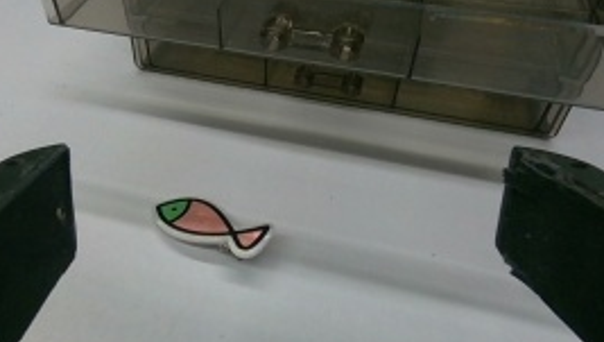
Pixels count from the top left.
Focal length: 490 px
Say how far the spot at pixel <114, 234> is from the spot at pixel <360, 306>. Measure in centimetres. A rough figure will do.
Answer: Around 11 centimetres, point to point.
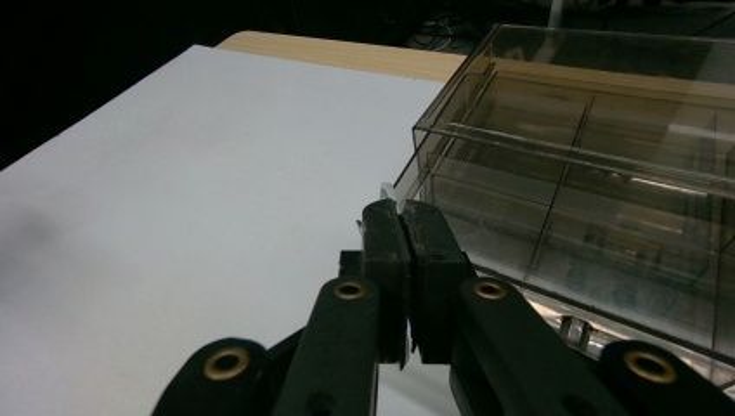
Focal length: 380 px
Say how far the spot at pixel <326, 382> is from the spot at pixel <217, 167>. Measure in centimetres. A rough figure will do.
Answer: Around 38 centimetres, point to point.
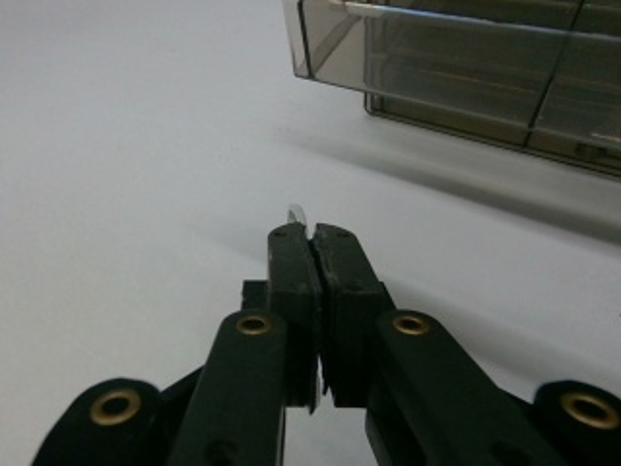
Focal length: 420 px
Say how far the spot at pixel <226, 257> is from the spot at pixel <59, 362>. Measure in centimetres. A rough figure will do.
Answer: Around 8 centimetres, point to point.
